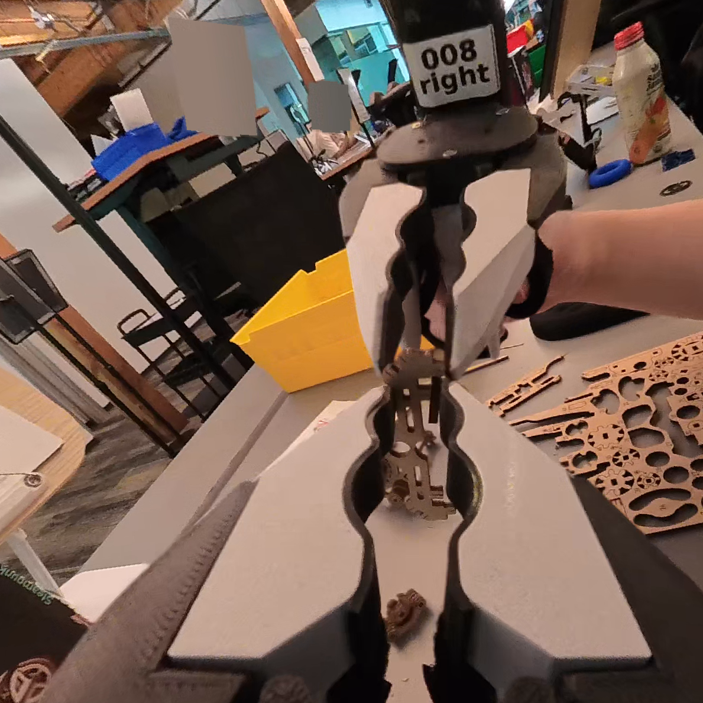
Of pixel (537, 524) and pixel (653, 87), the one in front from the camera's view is pixel (537, 524).
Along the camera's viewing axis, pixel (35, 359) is 4.35 m out.
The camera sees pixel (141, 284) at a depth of 2.08 m.
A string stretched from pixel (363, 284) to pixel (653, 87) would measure 0.81 m.
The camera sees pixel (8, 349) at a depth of 4.18 m.
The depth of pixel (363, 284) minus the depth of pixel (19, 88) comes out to -5.32 m.
